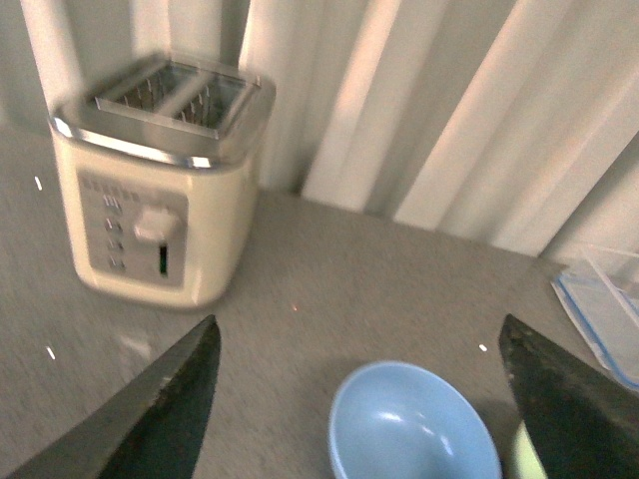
- How far must the arm move sideways so the gripper is aligned with the blue bowl at 414,424? Measure in mm. Count left as positive.
= -75
- Check the wrist cam and decide if the hand goes up or down to aim at the blue bowl at 414,424.
= down
- Report the distance the blue bowl at 414,424 lies ahead of the fingertips along the gripper's heading. Measure in mm.
= 144
